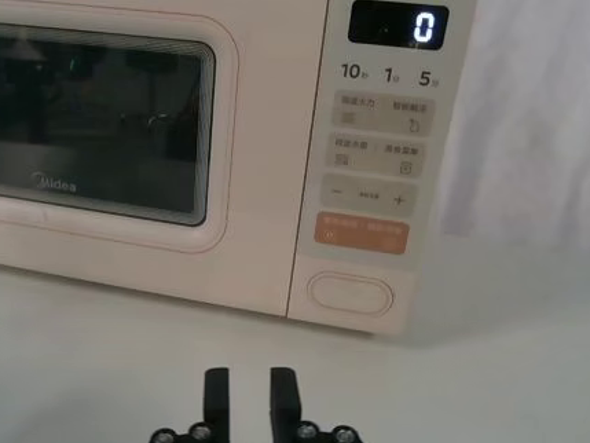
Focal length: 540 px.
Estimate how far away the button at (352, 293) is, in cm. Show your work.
Real size ≈ 5.7 cm
Edge pixels: (308, 287), (392, 300)
Apparent size = sqrt((392 - 308)^2 + (300 - 287)^2) = 85 px
Distance = focal length * real size / apparent size = 540 * 5.7 / 85 = 36.2 cm
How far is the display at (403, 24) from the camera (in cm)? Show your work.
Real size ≈ 5.3 cm
Edge pixels: (349, 20), (445, 28)
Apparent size = sqrt((445 - 349)^2 + (28 - 20)^2) = 96 px
Distance = focal length * real size / apparent size = 540 * 5.3 / 96 = 29.8 cm
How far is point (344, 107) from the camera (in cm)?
32.8
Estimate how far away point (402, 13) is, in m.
0.30
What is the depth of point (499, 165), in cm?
61.6
